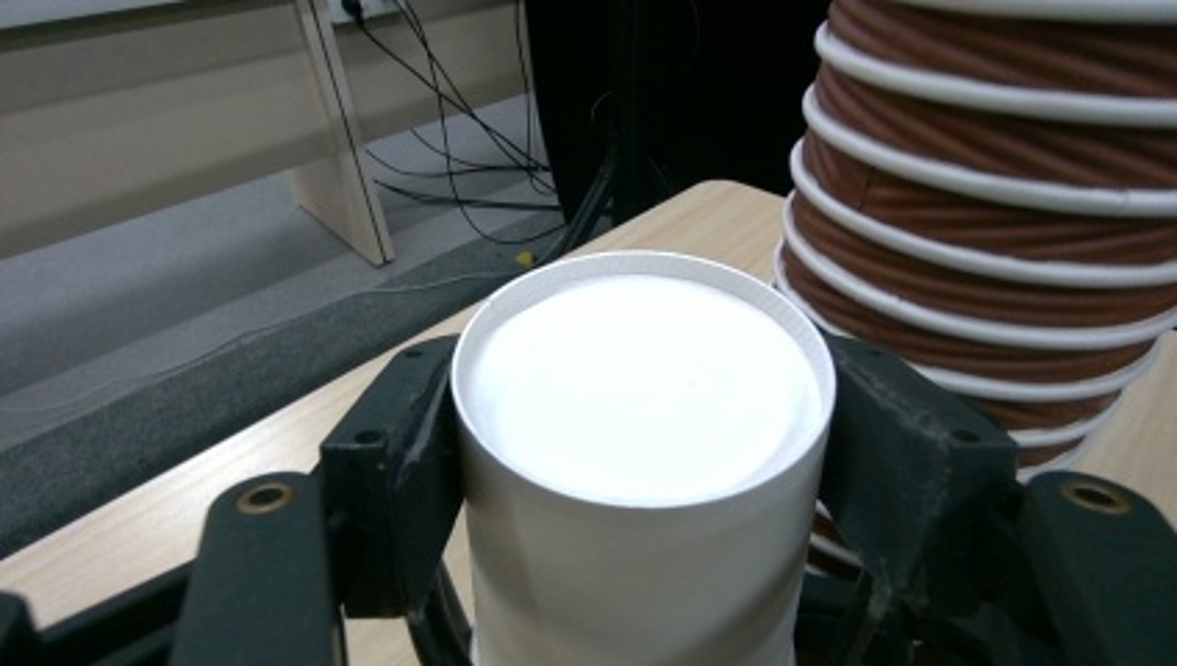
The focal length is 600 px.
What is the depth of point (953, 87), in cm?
10.0
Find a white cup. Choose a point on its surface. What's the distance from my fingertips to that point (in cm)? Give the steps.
Where the fingertips would meet: pixel (639, 374), depth ≈ 11.4 cm
White cup: pixel (642, 367), depth ≈ 9.2 cm
Ahead = object depth - fingertip depth = 9.2 - 11.4 = -2.2 cm
Right of the fingertips ≈ -0.1 cm
Down from the fingertips ≈ -0.2 cm
Straight-line distance = √(ahead² + right² + down²) = √((-2.2)² + (-0.1)² + (-0.2)²) = 2.2 cm
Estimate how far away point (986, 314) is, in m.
0.12
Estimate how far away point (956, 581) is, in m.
0.07
